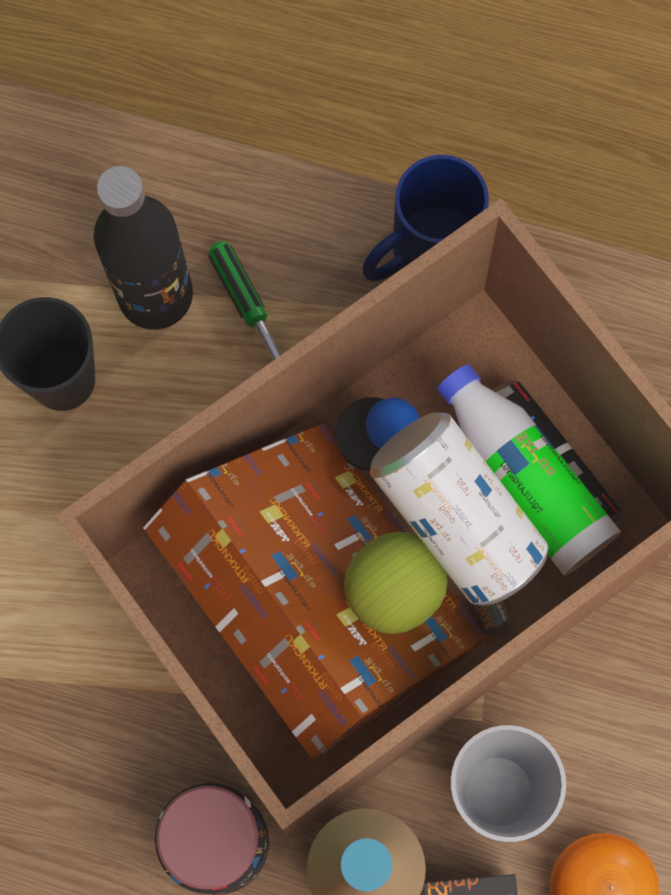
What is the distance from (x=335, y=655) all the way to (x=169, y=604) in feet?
0.656

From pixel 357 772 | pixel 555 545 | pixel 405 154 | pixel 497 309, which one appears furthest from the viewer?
pixel 405 154

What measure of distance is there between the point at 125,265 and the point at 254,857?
16.71 inches

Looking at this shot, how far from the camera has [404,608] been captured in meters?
1.305

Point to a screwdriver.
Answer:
(242, 292)

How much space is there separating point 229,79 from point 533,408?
1257mm

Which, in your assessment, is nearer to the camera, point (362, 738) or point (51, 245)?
point (362, 738)

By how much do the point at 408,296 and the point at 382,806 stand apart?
0.376m

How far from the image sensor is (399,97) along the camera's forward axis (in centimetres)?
257.5

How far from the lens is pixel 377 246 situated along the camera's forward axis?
144.3 cm

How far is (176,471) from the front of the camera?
1.381 meters

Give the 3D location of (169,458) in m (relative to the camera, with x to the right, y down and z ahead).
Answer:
(-0.115, 0.008, 1.338)

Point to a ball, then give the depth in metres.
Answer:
(389, 419), 1.395 metres

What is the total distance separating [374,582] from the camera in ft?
4.278

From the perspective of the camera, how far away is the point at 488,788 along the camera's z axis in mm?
1432

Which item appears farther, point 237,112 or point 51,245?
point 237,112

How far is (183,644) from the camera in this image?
57.46 inches

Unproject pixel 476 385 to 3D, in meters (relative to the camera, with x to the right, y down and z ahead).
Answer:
(0.103, -0.045, 1.415)

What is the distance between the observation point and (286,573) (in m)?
1.332
